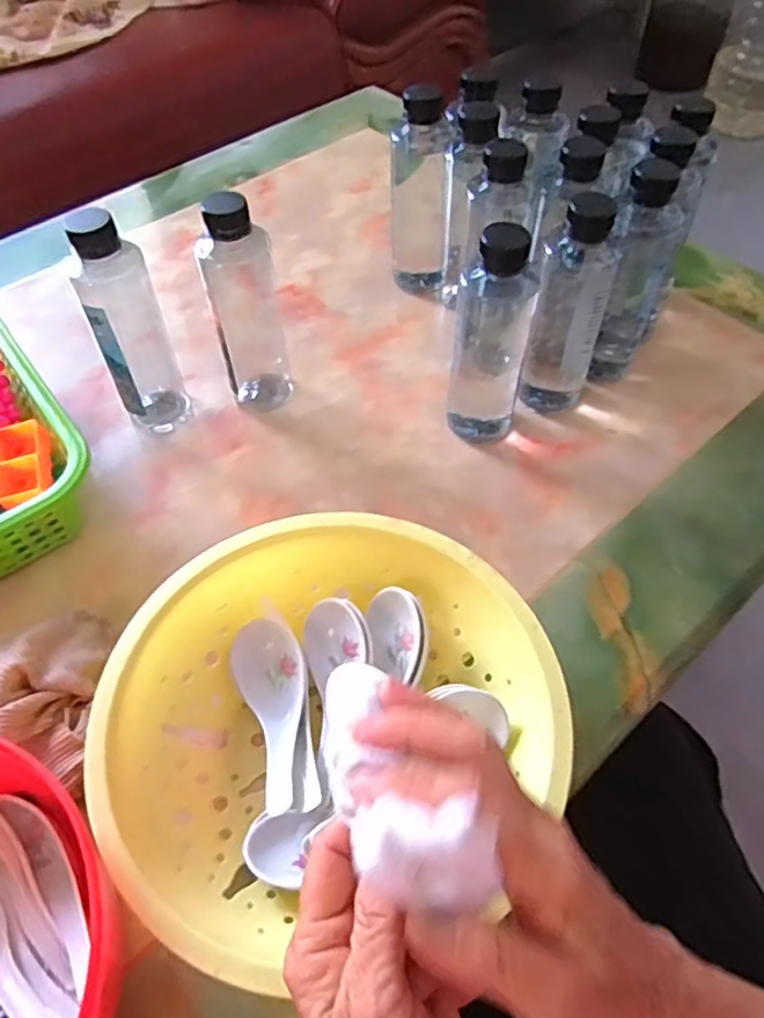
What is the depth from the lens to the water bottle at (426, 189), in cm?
61.5
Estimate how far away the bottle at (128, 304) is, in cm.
51.9
